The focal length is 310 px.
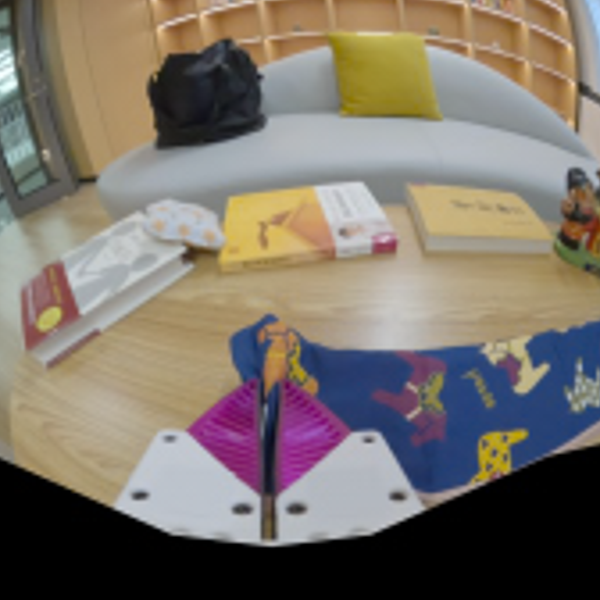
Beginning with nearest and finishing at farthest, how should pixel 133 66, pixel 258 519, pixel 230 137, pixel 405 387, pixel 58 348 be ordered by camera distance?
pixel 258 519 → pixel 405 387 → pixel 58 348 → pixel 230 137 → pixel 133 66

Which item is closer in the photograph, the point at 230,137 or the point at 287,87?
the point at 230,137

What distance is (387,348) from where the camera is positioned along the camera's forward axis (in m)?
0.260

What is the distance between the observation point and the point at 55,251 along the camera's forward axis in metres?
1.279

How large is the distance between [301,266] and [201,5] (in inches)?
112.21

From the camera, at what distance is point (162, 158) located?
2.727 ft

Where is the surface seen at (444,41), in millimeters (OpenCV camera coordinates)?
(1253, -1999, 1622)

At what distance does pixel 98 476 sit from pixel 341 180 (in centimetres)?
74.3

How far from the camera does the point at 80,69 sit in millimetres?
1292

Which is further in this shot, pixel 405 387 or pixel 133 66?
pixel 133 66

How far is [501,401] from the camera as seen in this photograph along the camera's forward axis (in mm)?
190

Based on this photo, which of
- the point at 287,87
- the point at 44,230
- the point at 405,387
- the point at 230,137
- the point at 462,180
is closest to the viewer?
the point at 405,387

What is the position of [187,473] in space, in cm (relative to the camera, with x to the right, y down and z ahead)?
(-3.2, 5.4, 7.9)

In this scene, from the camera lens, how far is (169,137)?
83.9cm

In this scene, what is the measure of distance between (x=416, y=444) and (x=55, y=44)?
2603mm

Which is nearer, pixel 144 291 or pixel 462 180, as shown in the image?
pixel 144 291

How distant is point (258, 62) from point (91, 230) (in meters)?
2.008

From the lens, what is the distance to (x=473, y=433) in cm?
17.8

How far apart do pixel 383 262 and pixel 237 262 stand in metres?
0.162

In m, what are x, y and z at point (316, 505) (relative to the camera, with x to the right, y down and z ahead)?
(0.006, 0.057, 0.072)

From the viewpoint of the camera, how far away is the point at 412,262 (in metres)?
0.335

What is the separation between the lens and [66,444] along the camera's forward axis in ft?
0.628

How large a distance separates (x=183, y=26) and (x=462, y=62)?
2.609 m
